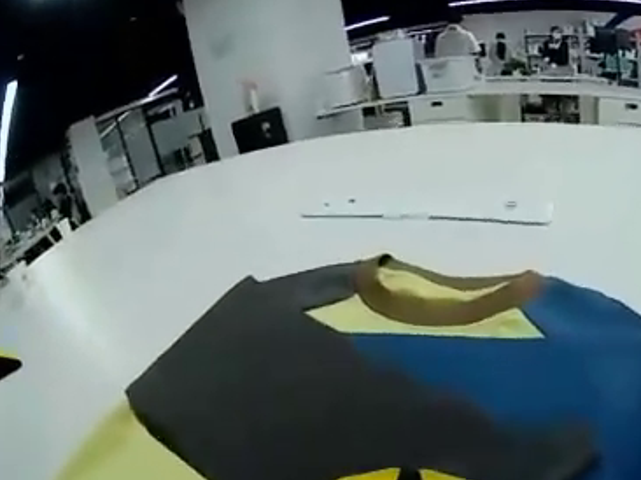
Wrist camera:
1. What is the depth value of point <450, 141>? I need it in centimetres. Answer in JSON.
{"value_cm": 65.2}
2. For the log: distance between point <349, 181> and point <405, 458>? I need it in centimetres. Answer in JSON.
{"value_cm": 46.1}
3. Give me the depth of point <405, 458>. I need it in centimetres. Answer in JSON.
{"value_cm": 13.2}
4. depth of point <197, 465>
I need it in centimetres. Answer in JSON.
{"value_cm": 15.9}
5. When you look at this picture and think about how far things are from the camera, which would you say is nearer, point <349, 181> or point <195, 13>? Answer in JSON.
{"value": "point <349, 181>"}
